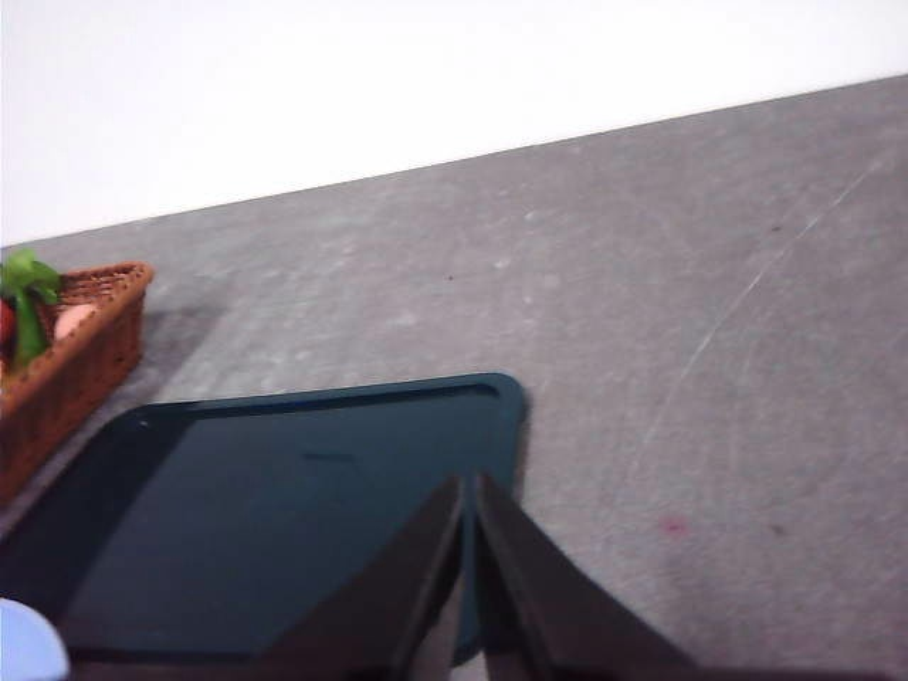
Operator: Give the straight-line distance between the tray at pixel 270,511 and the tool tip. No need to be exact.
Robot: 0.22 m
